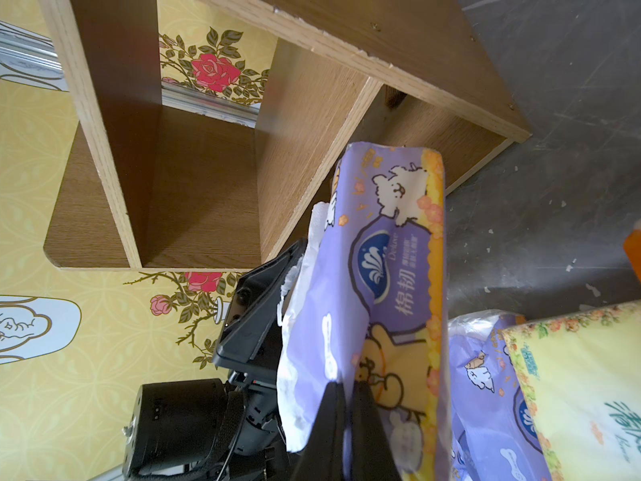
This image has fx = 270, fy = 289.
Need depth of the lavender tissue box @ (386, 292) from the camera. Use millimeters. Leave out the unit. 101
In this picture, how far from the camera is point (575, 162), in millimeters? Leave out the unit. 202
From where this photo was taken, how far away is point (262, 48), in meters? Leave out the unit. 0.665
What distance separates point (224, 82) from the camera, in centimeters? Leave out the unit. 73.8
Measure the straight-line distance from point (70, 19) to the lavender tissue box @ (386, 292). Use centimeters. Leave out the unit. 17.2
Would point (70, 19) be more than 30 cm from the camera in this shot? no
